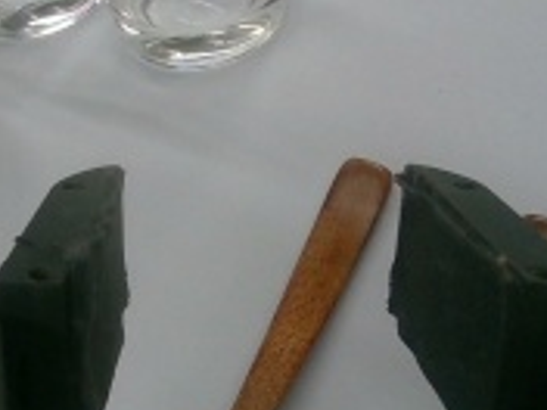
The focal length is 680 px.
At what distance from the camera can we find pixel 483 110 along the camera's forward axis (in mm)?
216

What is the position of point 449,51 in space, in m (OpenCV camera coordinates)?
(0.058, -0.052, 0.231)

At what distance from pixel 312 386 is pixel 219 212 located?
2.31 inches

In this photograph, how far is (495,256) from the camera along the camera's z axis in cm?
7.7

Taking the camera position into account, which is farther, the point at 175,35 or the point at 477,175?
the point at 175,35

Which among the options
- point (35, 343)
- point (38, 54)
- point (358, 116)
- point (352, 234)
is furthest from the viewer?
point (38, 54)

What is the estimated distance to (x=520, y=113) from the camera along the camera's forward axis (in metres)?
0.214

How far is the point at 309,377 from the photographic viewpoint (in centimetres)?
17.2

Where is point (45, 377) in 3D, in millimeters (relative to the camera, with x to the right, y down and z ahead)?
(-25, 19, 72)

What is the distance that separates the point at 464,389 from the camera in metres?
0.085

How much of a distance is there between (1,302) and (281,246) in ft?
0.422

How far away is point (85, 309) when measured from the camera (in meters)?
0.075

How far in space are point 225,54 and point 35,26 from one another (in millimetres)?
79

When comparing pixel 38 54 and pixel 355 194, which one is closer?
pixel 355 194

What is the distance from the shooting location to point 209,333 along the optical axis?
0.595 feet

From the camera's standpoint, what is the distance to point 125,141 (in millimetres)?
220

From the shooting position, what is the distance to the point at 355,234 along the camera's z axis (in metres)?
0.188

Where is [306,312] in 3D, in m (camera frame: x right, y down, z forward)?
(0.008, 0.027, 0.176)

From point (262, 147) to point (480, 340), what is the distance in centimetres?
14.1

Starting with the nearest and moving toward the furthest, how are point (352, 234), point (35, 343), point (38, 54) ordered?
point (35, 343) < point (352, 234) < point (38, 54)

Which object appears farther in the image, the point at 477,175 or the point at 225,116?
the point at 225,116

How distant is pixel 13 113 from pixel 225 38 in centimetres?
8.0
